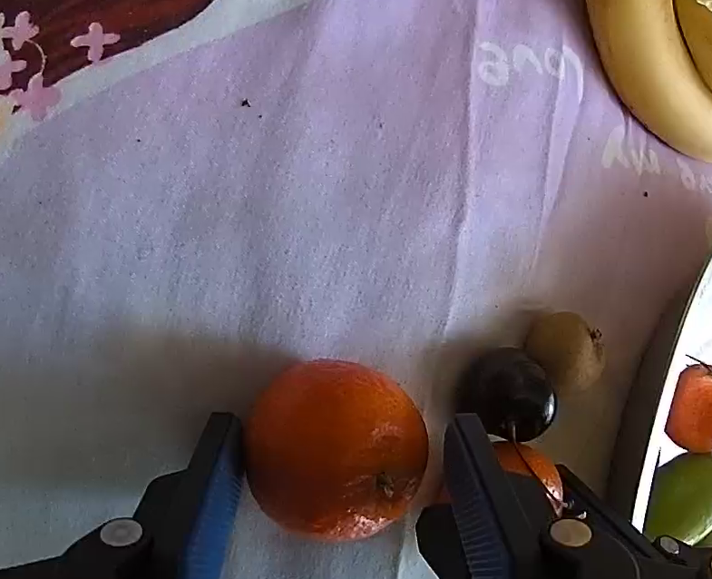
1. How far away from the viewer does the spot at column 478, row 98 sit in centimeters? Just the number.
15.6
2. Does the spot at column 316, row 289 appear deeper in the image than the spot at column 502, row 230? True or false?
false
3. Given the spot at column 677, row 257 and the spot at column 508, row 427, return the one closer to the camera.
spot at column 508, row 427
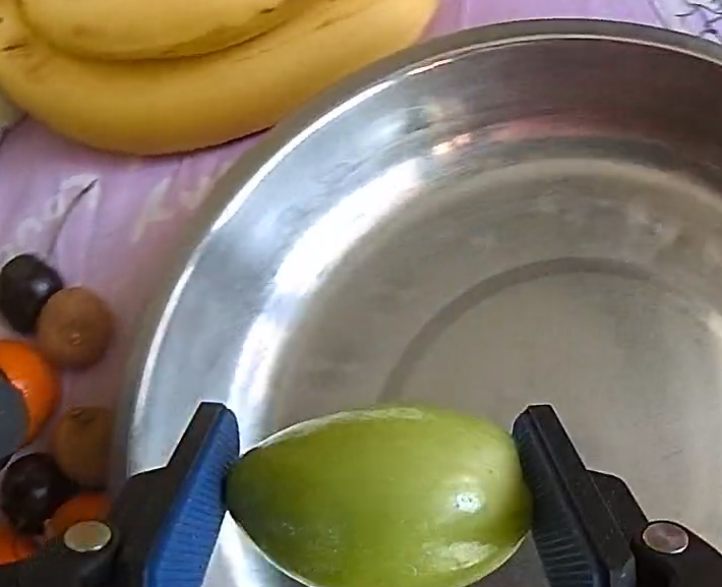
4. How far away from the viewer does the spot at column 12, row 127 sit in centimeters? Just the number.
24.1
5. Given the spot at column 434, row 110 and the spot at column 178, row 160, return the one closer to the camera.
spot at column 434, row 110
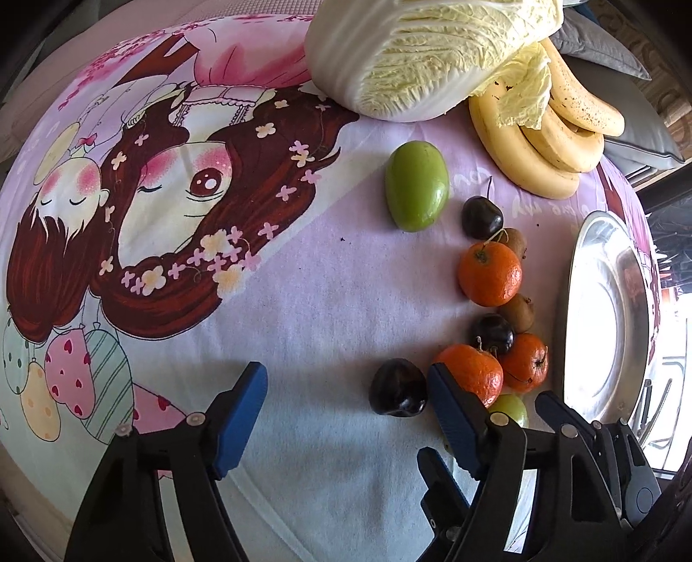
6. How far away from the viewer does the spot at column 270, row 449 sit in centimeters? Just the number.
11.6
